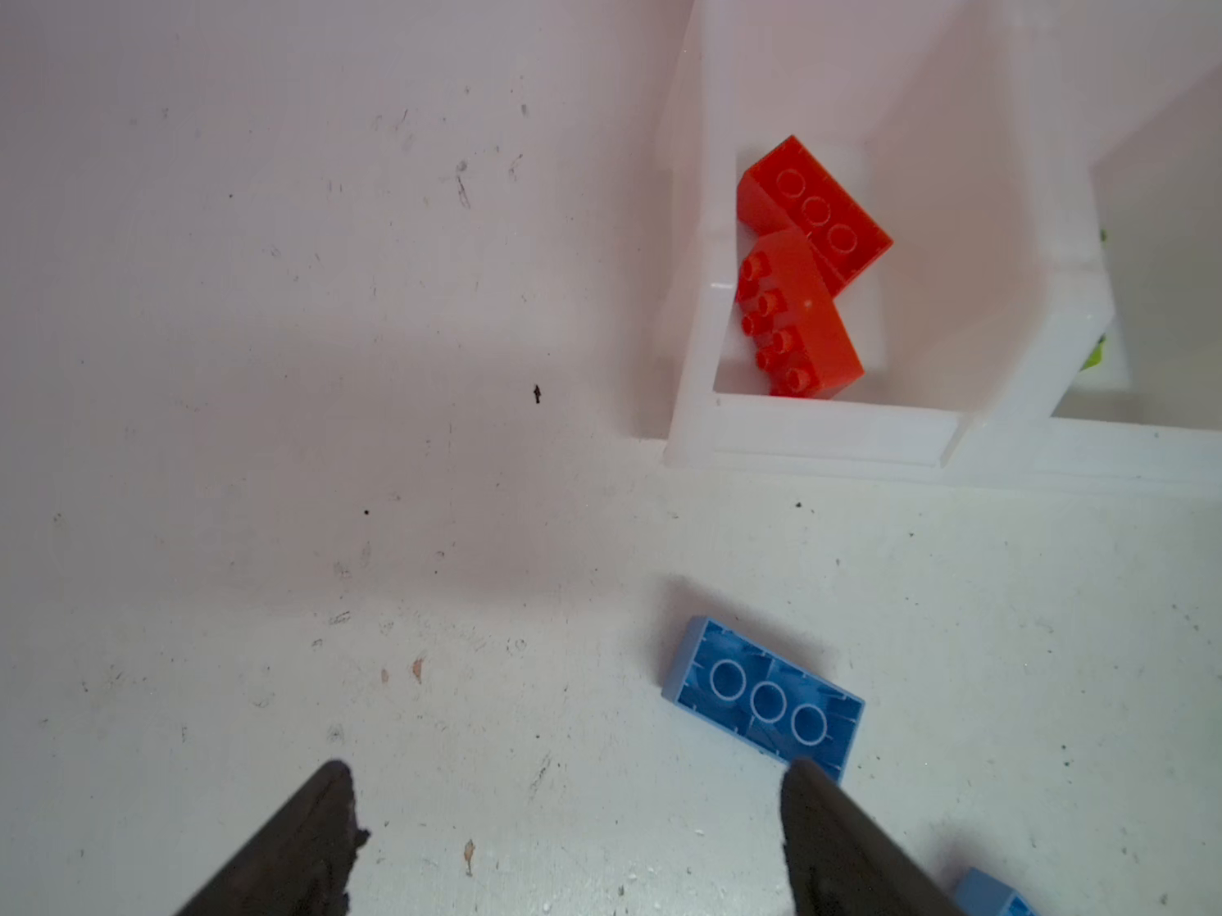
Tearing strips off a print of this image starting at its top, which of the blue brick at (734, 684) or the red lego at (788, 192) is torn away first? the red lego
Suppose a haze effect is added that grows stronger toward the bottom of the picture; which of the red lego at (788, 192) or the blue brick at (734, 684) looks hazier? the blue brick
